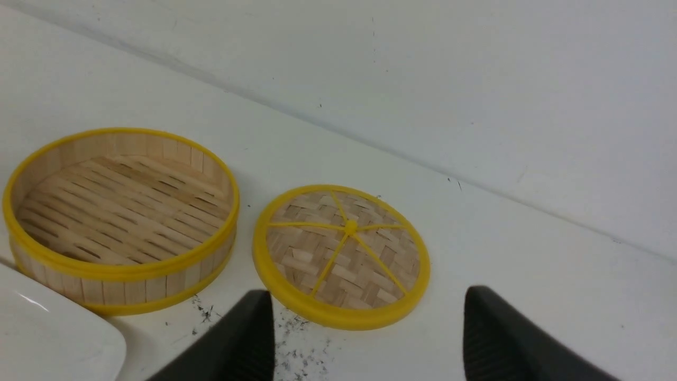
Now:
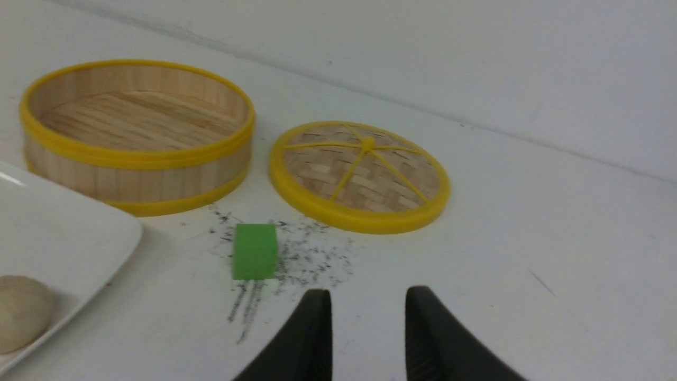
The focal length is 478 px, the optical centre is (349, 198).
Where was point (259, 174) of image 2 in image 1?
[243, 252]
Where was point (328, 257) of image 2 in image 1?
[305, 362]
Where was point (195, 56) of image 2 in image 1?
[183, 89]
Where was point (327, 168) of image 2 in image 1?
[309, 256]
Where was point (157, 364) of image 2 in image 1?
out of view
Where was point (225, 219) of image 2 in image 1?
[207, 316]
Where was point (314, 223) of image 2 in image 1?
[294, 318]
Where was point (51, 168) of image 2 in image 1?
[35, 272]
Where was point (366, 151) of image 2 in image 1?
[349, 233]
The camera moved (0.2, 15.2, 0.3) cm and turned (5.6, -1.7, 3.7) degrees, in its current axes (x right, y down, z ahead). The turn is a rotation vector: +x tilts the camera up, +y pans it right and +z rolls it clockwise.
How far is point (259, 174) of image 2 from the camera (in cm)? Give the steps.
Same point in image 1: (243, 252)
Lens distortion: small
Corrected for the turn = (243, 252) rotated by (-5.6, 1.7, -3.7) degrees = (261, 306)
Parallax in y = 306 - 174 = 132 px
Pixels from centre = 306 - 198 = 108 px
Depth = (focal length · move down - pixels from centre · move ahead) / parallax = (478 · 15.2 - 108 · 0.3) / 132 = (7265.6 - 32.4) / 132 = 7233.2 / 132 = 54.8 cm
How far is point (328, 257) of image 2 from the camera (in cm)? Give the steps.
Same point in image 1: (305, 362)
Lens distortion: small
Corrected for the turn = (305, 362) rotated by (-5.6, 1.7, -3.7) degrees = (330, 418)
Parallax in y = 418 - 257 = 161 px
Pixels from centre = 418 - 198 = 220 px
Depth = (focal length · move down - pixels from centre · move ahead) / parallax = (478 · 15.2 - 220 · 0.3) / 161 = (7265.6 - 66) / 161 = 7199.6 / 161 = 44.7 cm
